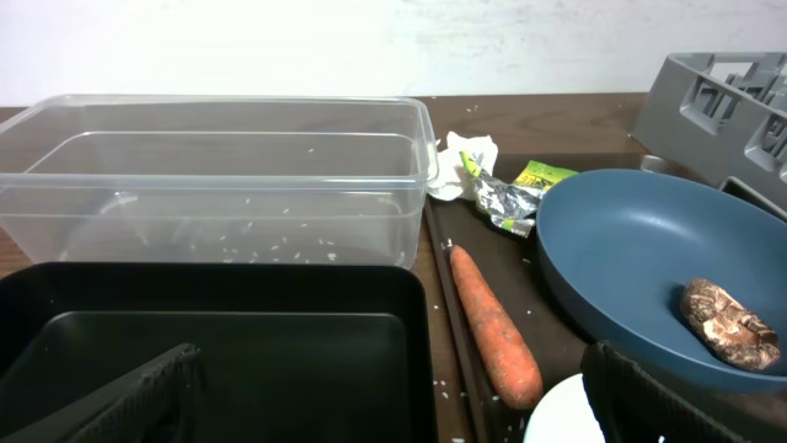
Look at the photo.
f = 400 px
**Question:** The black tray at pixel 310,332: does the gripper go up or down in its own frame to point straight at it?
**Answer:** It's down in the gripper's frame.

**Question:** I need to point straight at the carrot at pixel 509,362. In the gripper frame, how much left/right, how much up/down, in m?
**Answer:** Go 0.066 metres right and 0.103 metres down.

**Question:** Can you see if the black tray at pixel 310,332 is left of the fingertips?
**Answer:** yes

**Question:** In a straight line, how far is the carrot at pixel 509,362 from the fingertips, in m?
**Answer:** That's about 0.159 metres.

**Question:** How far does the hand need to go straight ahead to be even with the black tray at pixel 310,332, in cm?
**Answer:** Around 14.0 centimetres forward.

